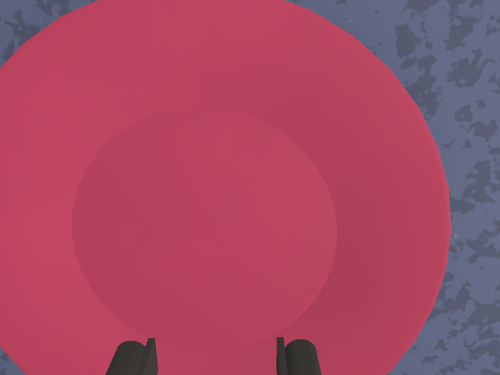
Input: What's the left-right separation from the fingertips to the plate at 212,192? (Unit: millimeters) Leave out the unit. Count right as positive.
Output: -12
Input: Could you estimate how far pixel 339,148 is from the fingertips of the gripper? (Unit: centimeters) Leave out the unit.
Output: 13.0
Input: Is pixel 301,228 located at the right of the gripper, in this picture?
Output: yep
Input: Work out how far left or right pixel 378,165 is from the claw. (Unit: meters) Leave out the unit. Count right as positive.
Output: +0.070
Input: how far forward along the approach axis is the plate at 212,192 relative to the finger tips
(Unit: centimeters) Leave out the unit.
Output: 12.1
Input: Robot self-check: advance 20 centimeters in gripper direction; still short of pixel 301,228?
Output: nope
